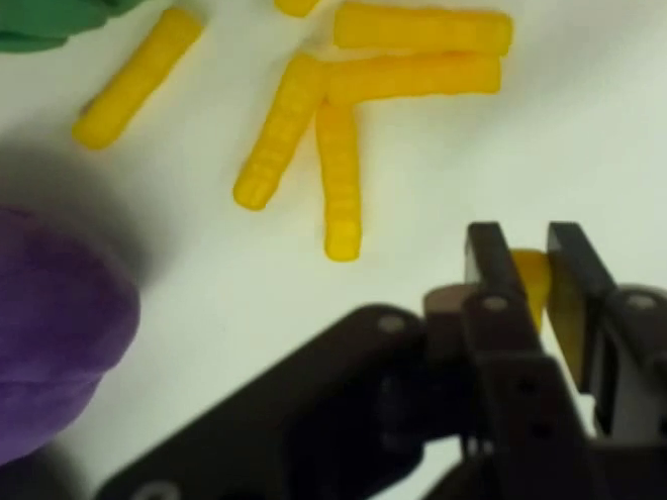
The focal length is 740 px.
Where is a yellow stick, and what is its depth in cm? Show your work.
Location: (116, 105)
Edge pixels: (85, 144), (189, 14)
Apparent size = √((189 − 85)² + (144 − 14)²) = 166 px
True size ≈ 5.2 cm
Depth = focal length × true size / apparent size = 740 × 5.2 / 166 = 23.2 cm
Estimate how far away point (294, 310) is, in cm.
26.7
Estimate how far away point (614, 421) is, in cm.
12.8
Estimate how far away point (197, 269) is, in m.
0.260
